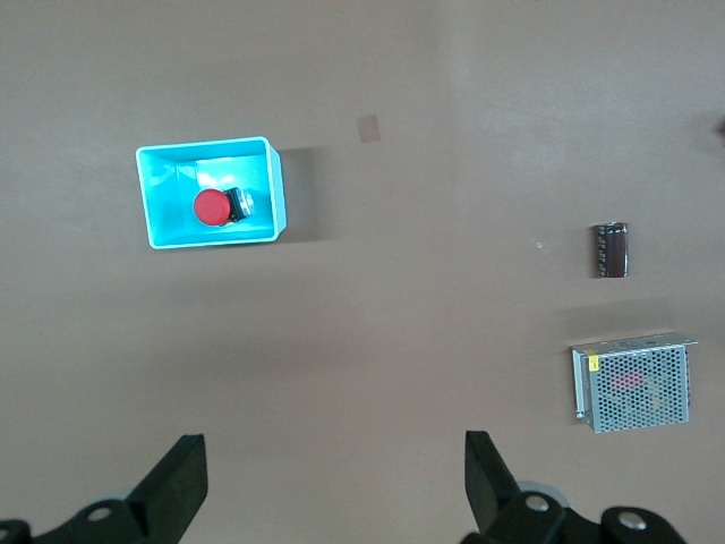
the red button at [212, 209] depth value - 46.5 centimetres
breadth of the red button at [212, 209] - 3.9 centimetres
